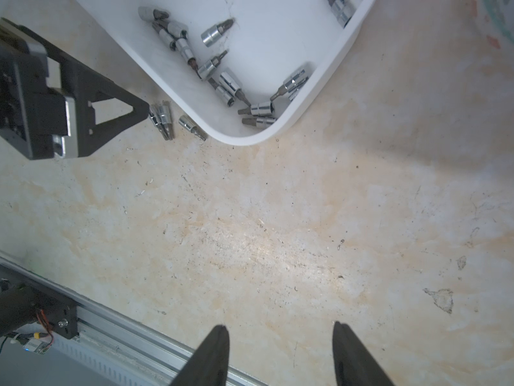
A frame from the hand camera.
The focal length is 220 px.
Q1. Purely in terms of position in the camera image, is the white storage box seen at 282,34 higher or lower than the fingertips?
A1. Higher

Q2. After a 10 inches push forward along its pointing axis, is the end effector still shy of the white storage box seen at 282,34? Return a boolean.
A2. False

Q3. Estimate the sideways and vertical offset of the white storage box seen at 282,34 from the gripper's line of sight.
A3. 0.0 inches to the left, 5.1 inches up

